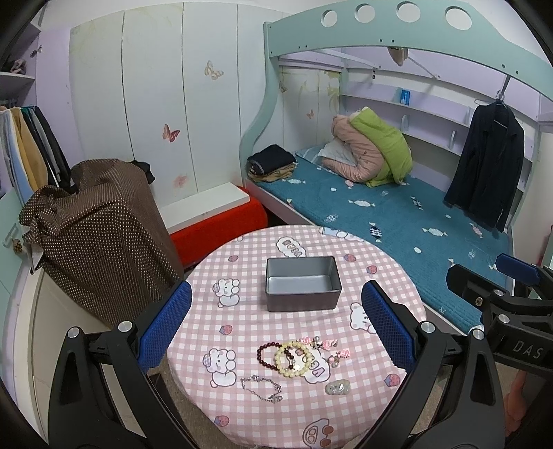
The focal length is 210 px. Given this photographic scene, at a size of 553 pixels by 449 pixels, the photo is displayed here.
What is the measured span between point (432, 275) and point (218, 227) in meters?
1.235

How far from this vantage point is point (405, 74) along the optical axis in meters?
1.229

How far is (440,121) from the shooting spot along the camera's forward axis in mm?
1147

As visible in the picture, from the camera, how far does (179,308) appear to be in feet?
0.309

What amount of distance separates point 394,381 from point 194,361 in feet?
1.215

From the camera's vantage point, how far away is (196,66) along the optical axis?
1029 millimetres

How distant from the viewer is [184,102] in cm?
112.2

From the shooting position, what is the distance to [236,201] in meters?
1.385

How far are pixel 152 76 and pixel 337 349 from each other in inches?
60.58

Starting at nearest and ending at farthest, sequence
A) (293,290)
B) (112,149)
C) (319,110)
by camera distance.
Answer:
(293,290)
(112,149)
(319,110)

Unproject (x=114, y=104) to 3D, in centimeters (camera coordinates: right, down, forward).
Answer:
(-97.1, -71.0, 84.2)

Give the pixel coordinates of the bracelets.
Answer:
(289, 353)

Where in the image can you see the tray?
[302, 288]

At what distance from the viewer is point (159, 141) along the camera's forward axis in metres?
1.152

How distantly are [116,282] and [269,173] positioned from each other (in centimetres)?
117.8

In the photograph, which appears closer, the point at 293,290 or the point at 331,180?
the point at 293,290

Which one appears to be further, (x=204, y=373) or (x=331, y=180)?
(x=331, y=180)

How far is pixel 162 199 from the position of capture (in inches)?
53.14

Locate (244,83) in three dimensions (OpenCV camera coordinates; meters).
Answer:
(-0.229, -1.002, 1.282)
